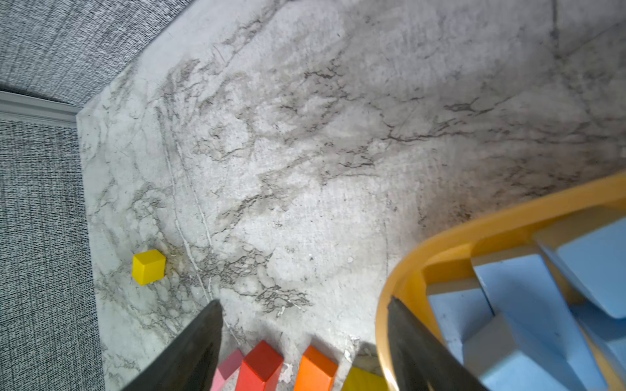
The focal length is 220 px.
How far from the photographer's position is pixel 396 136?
0.520ft

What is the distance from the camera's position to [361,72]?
0.17m

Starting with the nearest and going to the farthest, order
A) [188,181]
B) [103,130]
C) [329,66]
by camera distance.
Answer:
[329,66] → [188,181] → [103,130]

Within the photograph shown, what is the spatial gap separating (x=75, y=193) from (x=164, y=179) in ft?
1.37

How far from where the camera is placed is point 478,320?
115 millimetres

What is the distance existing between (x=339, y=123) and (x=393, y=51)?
5.9 centimetres

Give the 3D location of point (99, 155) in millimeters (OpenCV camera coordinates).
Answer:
(-412, -63, 438)

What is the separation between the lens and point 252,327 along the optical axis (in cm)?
24.1

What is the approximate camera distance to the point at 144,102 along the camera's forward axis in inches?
13.34

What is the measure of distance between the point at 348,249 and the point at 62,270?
679 millimetres

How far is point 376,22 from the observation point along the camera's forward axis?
16.2 cm

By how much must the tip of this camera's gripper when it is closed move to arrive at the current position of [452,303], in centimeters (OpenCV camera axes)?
(8.1, 0.8, 2.6)

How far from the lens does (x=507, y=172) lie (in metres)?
0.13

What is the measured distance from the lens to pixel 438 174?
0.15m

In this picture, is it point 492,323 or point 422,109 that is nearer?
point 492,323

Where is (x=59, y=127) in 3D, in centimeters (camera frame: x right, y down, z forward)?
(-58.3, -13.7, 51.8)

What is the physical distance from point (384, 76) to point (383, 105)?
0.065 feet

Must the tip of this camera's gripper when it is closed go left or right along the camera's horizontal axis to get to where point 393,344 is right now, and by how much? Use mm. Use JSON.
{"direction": "right", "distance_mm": 35}

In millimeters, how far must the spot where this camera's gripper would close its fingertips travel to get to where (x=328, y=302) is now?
107

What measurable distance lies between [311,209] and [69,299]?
0.66 meters

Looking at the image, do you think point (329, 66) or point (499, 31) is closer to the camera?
point (499, 31)

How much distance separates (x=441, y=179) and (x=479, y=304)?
0.230 feet

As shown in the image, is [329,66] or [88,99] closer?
[329,66]

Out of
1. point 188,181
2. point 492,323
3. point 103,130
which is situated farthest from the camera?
point 103,130

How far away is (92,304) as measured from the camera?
0.53 m

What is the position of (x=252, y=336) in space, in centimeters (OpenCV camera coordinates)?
(-5.8, 15.1, 24.1)

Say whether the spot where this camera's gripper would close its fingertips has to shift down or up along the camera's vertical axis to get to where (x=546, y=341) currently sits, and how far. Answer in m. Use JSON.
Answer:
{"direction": "down", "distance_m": 0.017}
